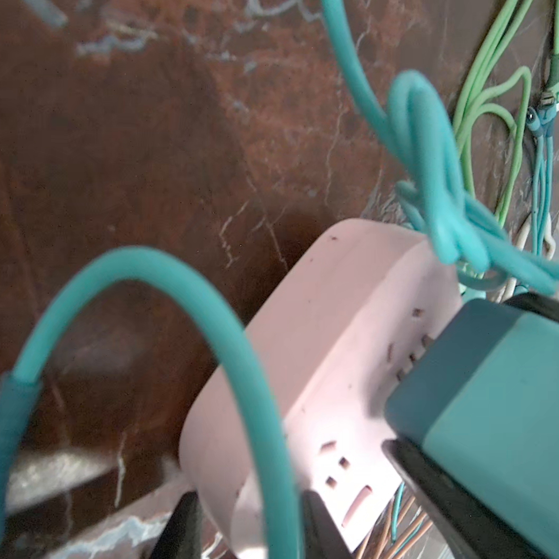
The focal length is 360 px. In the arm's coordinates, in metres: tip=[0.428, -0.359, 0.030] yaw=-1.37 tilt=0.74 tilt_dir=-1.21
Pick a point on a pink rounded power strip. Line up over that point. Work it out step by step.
Pink rounded power strip: pixel (367, 296)
Spot straight below the gripper: (247, 514)
Gap right in the image ≈ 0.027 m
Gap up in the image ≈ 0.054 m
Image right, in the arm's axes = (cos(yaw), sin(yaw)) = (cos(-1.37), sin(-1.37)) = (0.199, -0.980)
Image up, in the arm's axes = (-sin(yaw), cos(yaw)) = (0.980, 0.199)
Move = gap right × image right + gap up × image up = 0.027 × (0.199, -0.980) + 0.054 × (0.980, 0.199) = (0.058, -0.016) m
Target = tip + move = (0.428, -0.359) + (0.058, -0.016) = (0.486, -0.375) m
Distance to move = √(0.058² + (-0.016)²) = 0.060 m
Already lined up (within 0.02 m)? 0.060 ≥ 0.02, so no
